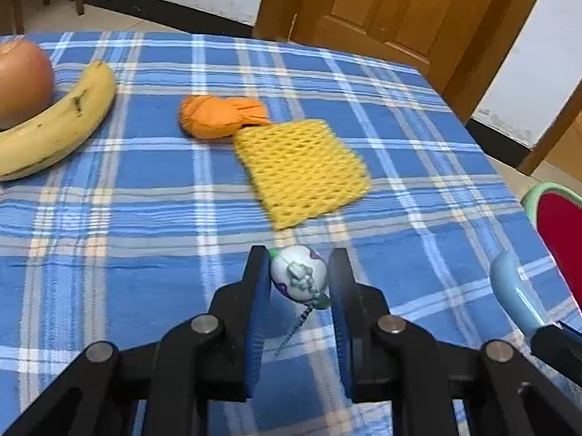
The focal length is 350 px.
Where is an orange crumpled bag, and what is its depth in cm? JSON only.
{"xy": [222, 116], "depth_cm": 23.2}
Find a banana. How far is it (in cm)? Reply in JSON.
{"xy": [44, 129], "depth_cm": 17.3}
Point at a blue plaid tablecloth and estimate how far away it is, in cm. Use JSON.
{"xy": [78, 247], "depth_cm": 16.3}
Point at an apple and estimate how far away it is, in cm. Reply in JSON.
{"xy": [10, 84], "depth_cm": 17.0}
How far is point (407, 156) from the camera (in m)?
0.307
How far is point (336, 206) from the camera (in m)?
0.232
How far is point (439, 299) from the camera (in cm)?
20.7
